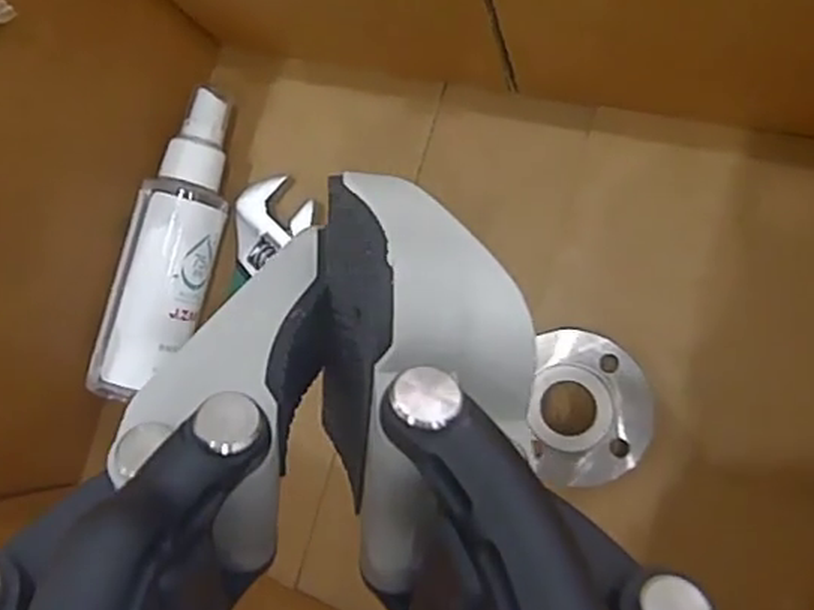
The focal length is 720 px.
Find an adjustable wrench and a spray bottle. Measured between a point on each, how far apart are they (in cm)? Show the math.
Adjustable wrench: at (266, 219), depth ≈ 30.5 cm
Spray bottle: at (168, 266), depth ≈ 29.0 cm
Difference in the image plane ≈ 4.2 cm
Depth difference = 30.5 - 29.0 = 1.5 cm
Total distance = √(difference in the image plane² + depth difference²) = √(4.2² + 1.5²) = 4.5 cm
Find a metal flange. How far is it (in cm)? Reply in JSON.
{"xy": [588, 406], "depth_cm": 25.4}
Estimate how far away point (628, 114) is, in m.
0.273
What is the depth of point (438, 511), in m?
0.083
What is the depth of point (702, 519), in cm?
24.0
